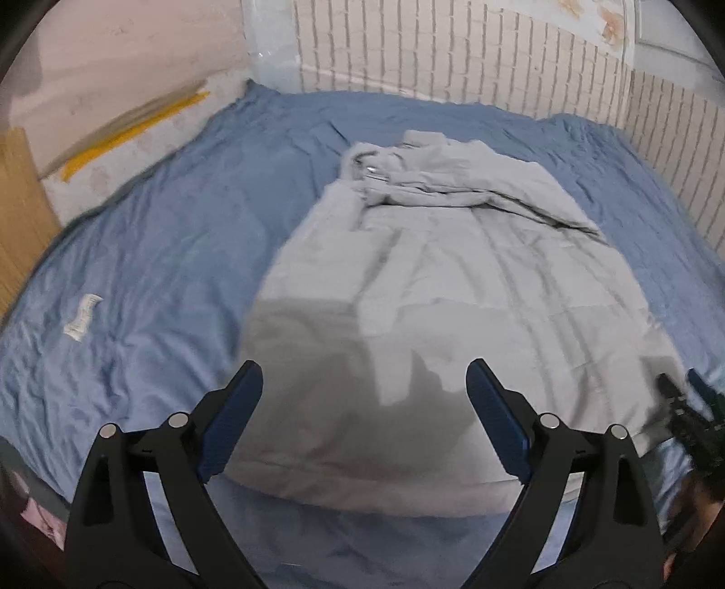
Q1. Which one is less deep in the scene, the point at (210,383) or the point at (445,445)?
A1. The point at (445,445).

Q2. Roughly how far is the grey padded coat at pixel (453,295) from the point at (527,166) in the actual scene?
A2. 46.7cm.

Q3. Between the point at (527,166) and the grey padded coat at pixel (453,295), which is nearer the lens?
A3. The grey padded coat at pixel (453,295).

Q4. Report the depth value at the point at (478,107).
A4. 107.5cm.

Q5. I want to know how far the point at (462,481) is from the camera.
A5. 17.1cm.

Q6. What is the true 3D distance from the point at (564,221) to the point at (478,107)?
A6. 105.7cm.

